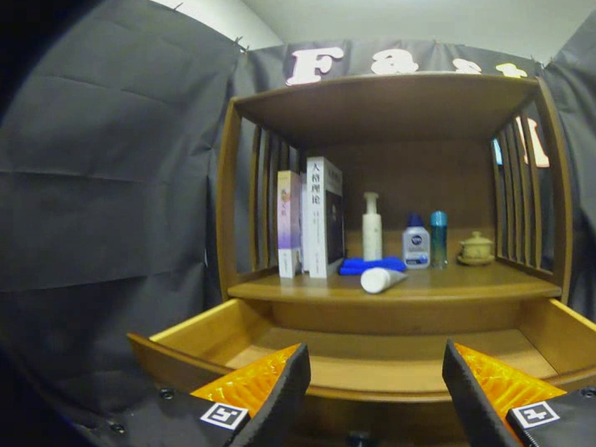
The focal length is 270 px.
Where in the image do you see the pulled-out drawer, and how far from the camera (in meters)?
(392, 362), 0.330 meters

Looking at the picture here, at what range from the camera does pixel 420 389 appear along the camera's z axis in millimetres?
251

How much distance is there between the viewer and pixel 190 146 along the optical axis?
3.299 ft

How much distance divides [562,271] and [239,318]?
0.497 m

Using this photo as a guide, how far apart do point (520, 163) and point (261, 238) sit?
1.800ft

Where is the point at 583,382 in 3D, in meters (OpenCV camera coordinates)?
(0.181, 0.128, 0.074)

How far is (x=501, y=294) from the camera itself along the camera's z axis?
0.881 feet

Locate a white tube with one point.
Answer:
(381, 280)

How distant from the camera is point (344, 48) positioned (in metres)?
1.021

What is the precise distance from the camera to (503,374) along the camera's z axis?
7.4cm

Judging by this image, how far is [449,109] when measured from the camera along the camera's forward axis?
413 mm

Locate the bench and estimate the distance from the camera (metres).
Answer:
(491, 287), 0.306 metres

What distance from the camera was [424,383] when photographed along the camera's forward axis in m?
0.262

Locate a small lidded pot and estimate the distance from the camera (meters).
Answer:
(476, 249), 0.483 meters

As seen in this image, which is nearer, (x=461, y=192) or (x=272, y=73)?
(x=461, y=192)

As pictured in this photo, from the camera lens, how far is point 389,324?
1.366 feet

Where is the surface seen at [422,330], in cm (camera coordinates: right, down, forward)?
(20.0, 20.9, 39.3)

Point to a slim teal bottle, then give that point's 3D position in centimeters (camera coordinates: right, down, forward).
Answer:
(439,240), at (29.4, 3.9, 51.9)

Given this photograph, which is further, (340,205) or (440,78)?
(340,205)

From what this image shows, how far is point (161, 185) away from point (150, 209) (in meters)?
0.106

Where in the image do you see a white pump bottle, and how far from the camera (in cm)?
(372, 227), 57.3 cm

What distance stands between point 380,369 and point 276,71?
4.338ft

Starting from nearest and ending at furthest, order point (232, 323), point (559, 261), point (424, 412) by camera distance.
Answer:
point (424, 412), point (559, 261), point (232, 323)
